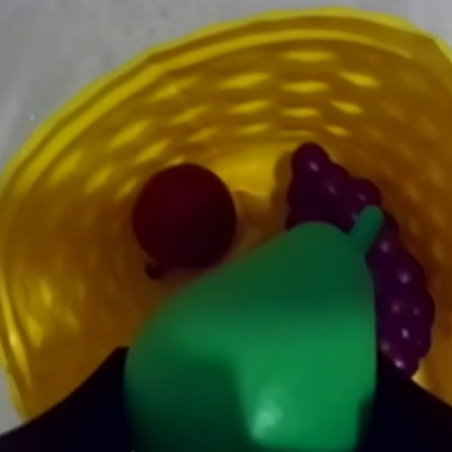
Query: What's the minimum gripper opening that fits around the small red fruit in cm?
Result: 4.9
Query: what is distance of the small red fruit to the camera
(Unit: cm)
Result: 21.5
